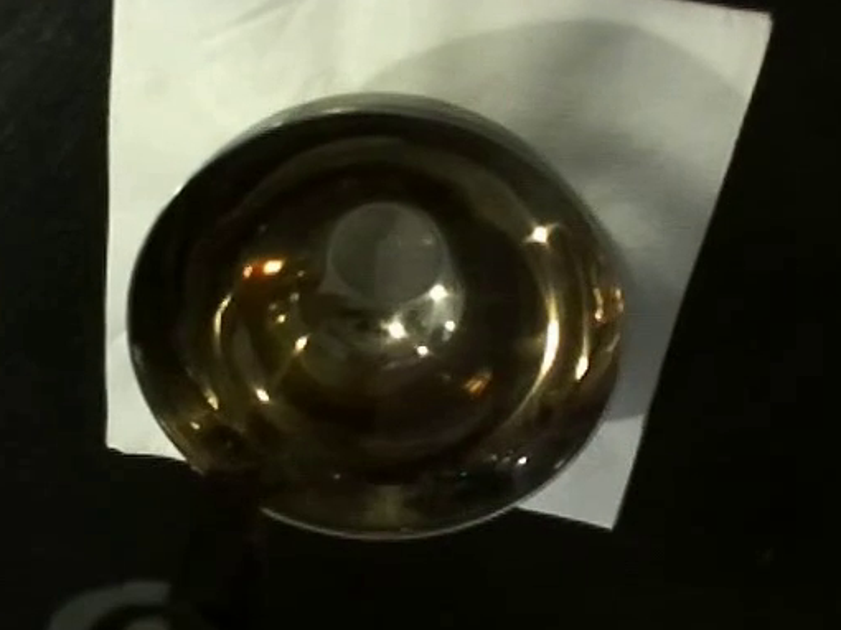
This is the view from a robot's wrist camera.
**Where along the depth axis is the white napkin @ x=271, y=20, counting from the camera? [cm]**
31.3 centimeters.

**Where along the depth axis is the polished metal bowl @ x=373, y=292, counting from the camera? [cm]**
33.3 centimeters.

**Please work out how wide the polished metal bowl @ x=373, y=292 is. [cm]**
11.6 centimeters.

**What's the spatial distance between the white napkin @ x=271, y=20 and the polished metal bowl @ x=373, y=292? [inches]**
3.0 inches.

